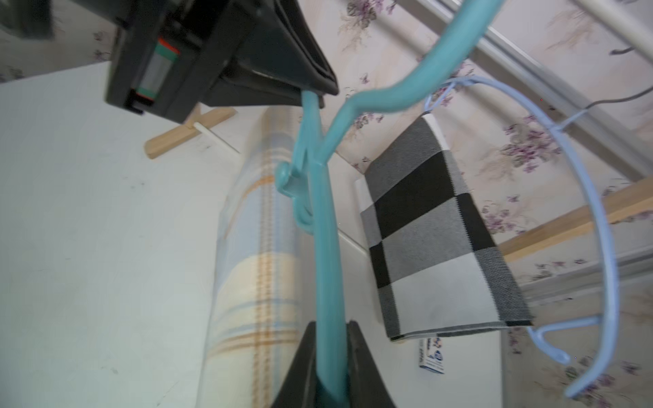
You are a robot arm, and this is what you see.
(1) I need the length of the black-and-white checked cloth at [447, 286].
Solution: Roughly 12.0 in.
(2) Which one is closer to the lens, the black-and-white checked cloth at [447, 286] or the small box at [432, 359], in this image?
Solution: The closer one is the black-and-white checked cloth.
